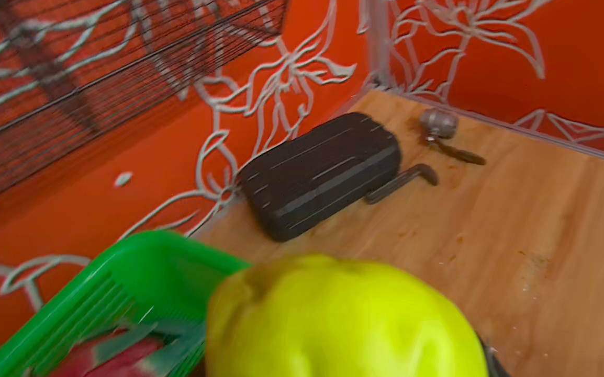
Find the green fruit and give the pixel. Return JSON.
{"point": [341, 366]}
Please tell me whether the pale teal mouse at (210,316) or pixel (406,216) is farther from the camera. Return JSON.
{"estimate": null}
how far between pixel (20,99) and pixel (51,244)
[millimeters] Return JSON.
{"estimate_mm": 174}
